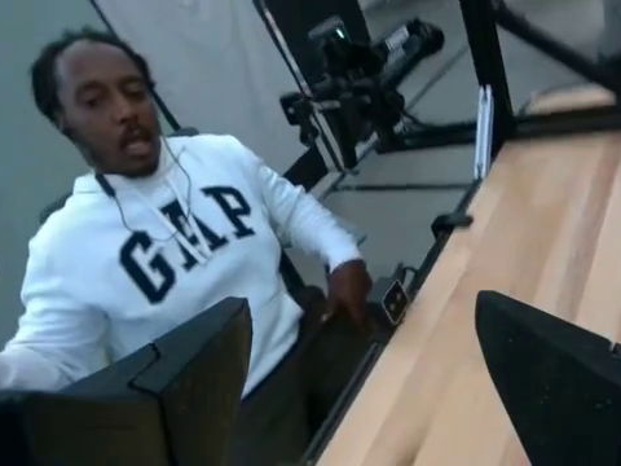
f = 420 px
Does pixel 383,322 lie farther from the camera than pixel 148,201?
No
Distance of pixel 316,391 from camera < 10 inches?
No
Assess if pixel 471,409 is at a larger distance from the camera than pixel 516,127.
No
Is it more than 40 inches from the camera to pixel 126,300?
No
